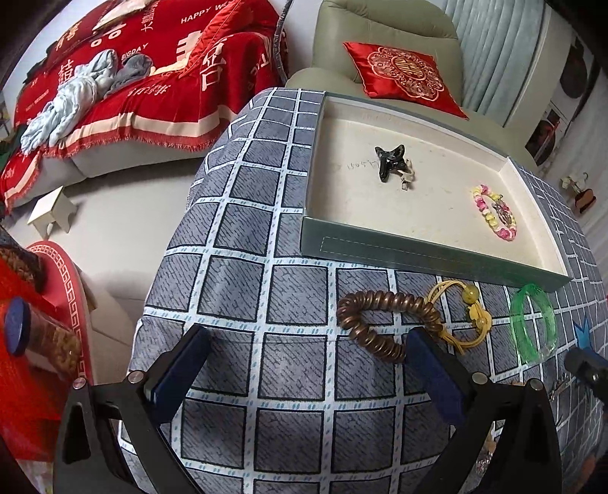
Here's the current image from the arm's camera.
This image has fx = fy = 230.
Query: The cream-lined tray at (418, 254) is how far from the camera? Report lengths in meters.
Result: Around 0.128 meters
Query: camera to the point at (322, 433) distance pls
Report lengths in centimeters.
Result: Around 9.6 centimeters
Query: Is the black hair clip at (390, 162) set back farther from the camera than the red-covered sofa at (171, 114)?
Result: No
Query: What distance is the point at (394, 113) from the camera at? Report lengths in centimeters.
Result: Around 23.2 centimeters
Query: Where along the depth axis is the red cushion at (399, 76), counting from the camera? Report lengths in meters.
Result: Around 0.578 meters
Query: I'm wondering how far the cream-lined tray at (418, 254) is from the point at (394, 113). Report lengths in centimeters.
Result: Around 20.8 centimeters
